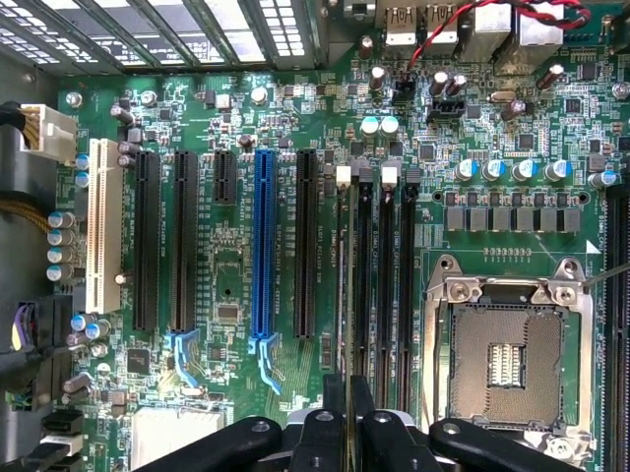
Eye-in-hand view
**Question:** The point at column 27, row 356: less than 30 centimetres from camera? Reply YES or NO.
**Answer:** YES

